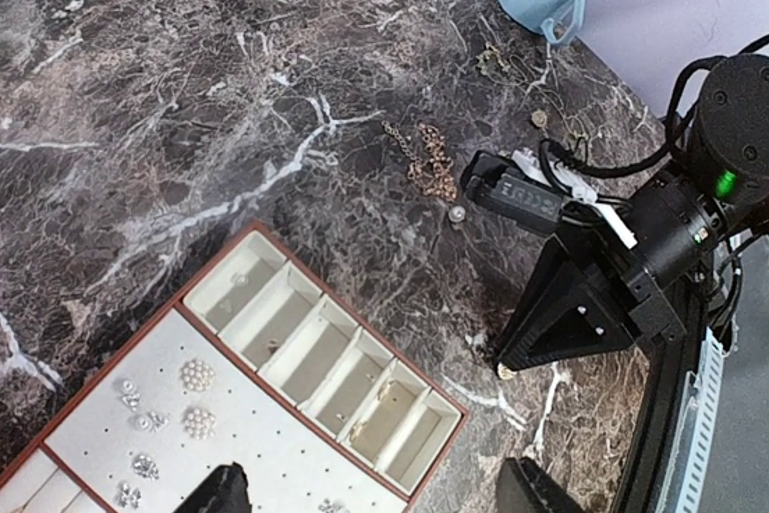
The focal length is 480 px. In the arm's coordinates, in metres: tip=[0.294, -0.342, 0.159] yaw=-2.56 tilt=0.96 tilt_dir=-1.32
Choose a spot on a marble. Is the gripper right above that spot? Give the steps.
Marble: at (163, 71)
Where the gripper would land: (253, 467)
Gap right in the picture ≈ -0.081 m
Gap up in the picture ≈ 0.227 m
Picture right, in the arm's axes = (cos(yaw), sin(yaw)) = (cos(-2.56), sin(-2.56)) = (-0.836, -0.549)
Picture up, in the arm's axes = (-sin(yaw), cos(yaw)) = (0.549, -0.836)
Move = gap right * picture right + gap up * picture up = -0.081 * (-0.836, -0.549) + 0.227 * (0.549, -0.836) = (0.192, -0.145) m
Goal = tip + move = (0.294, -0.342) + (0.192, -0.145) = (0.486, -0.487) m
Length of the move = sqrt(0.192^2 + (-0.145)^2) = 0.241 m
Lined up (within 0.02 m)? 0.241 >= 0.02, so no
